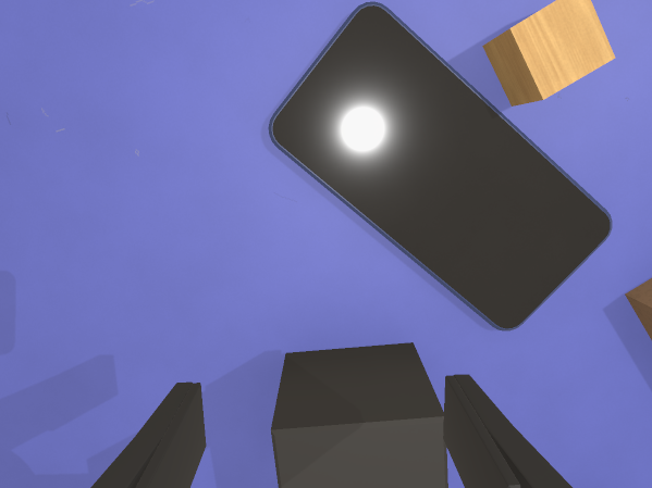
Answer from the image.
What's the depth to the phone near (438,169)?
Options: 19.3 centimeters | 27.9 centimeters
19.3 centimeters
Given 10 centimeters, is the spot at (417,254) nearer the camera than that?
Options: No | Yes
No
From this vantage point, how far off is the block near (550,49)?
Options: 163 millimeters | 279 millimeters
163 millimeters
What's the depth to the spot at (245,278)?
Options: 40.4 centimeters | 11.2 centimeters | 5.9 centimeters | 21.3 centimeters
21.3 centimeters
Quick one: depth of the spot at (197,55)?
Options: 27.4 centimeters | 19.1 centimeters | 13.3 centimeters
19.1 centimeters
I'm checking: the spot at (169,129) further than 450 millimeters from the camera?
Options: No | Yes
No
